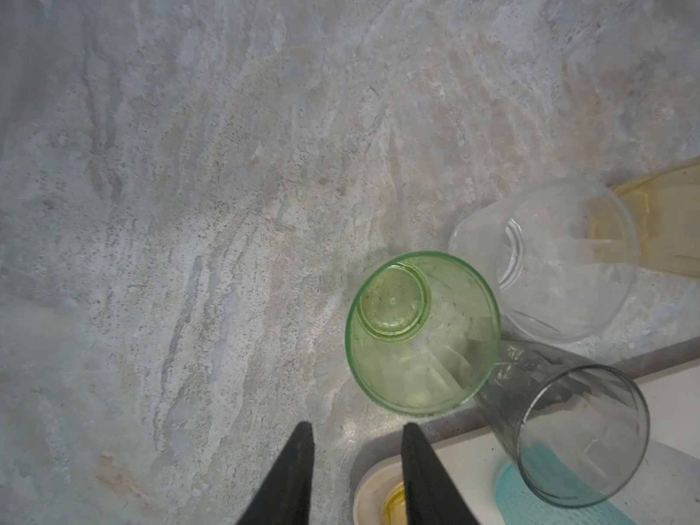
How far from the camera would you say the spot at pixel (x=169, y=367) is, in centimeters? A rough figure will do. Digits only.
20
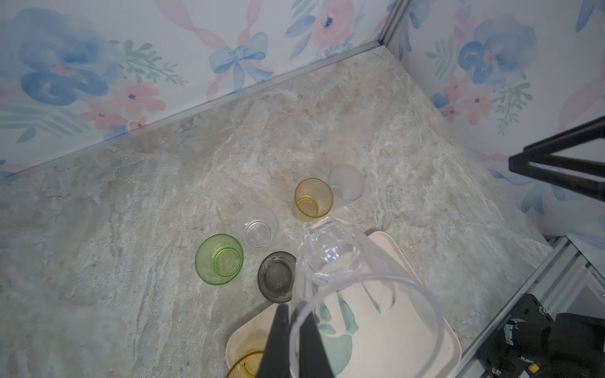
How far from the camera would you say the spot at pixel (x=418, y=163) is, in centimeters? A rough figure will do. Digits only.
54
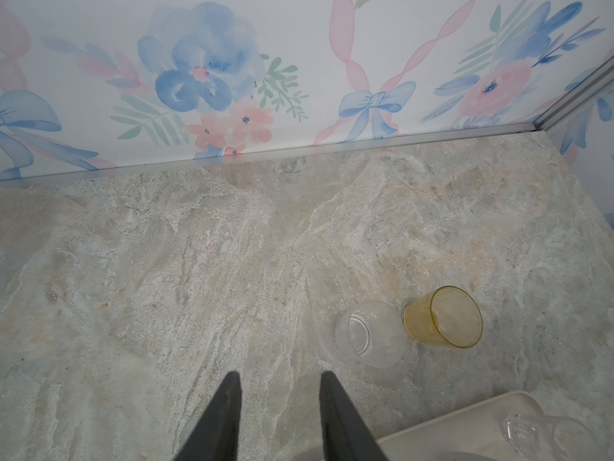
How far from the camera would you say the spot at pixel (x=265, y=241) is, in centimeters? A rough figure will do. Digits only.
41
